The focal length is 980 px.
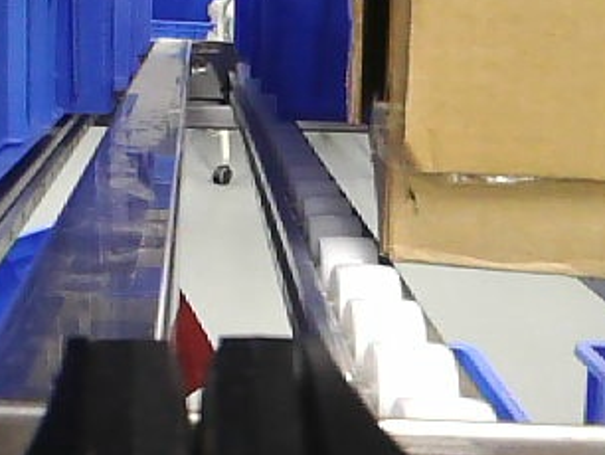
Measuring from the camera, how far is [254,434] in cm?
9.5

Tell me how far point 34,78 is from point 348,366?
30.2cm

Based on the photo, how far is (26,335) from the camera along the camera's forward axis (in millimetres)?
241

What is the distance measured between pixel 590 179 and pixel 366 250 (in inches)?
3.35

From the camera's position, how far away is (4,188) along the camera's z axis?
1.678 feet

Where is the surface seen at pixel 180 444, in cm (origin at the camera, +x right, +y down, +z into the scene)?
(-1.1, 1.9, 9.2)

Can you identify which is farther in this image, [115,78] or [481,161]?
[115,78]

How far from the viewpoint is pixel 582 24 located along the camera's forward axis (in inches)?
12.49

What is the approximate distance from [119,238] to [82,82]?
0.38 meters

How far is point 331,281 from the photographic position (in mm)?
361

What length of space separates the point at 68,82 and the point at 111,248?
38.1cm

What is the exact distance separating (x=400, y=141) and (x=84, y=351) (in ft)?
0.79

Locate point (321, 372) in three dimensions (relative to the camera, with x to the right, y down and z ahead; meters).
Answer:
(0.002, 0.015, 0.105)

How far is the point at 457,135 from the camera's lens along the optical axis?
0.33m

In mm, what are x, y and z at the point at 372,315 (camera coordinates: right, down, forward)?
(22, 27, 322)

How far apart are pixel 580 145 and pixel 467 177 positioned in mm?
37

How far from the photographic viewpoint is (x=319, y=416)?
0.10m

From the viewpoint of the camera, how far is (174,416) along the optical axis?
0.313ft

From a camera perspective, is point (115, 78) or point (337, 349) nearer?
point (337, 349)

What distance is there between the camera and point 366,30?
1.365 feet
